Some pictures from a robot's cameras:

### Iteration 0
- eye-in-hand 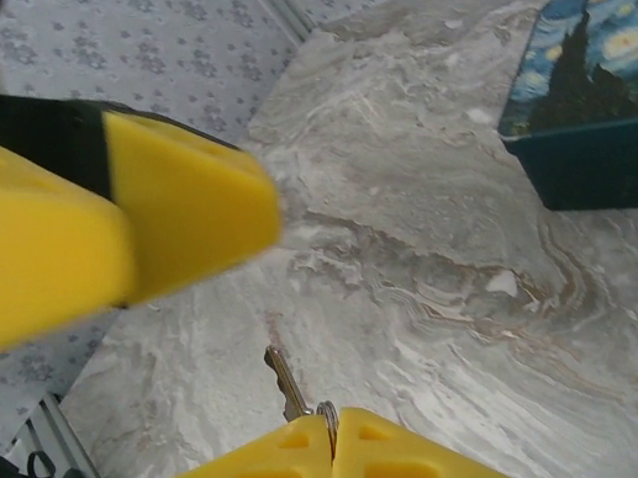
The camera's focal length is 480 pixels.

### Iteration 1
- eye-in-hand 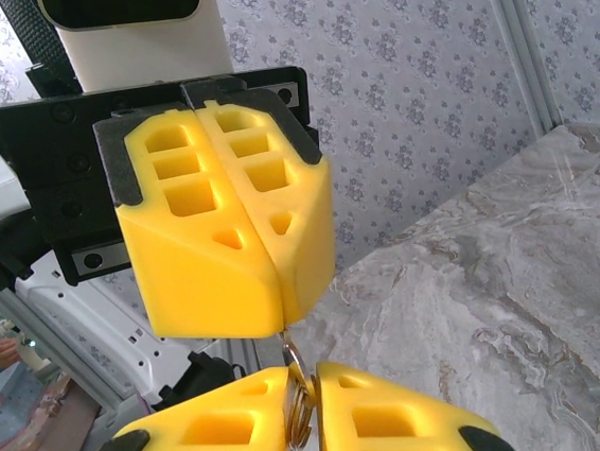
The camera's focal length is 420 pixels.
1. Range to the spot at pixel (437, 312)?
55.0cm
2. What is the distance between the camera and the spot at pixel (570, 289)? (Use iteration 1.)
46.8cm
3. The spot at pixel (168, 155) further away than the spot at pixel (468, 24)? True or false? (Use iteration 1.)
false
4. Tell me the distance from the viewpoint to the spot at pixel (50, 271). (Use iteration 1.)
42.4cm
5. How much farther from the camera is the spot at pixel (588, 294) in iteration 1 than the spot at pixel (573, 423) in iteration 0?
21.2cm
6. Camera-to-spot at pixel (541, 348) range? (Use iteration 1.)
42.8cm
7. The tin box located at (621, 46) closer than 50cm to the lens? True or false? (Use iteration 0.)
true
